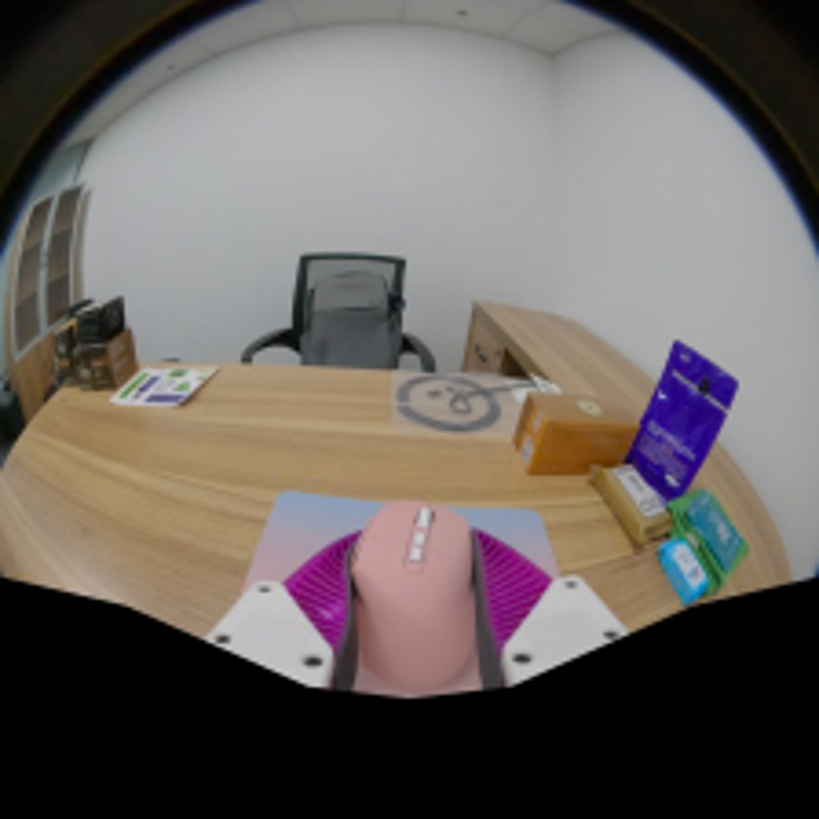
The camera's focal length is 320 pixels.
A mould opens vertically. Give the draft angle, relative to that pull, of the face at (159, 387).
89 degrees
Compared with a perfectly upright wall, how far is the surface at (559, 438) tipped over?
2 degrees
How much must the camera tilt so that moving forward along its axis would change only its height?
59 degrees
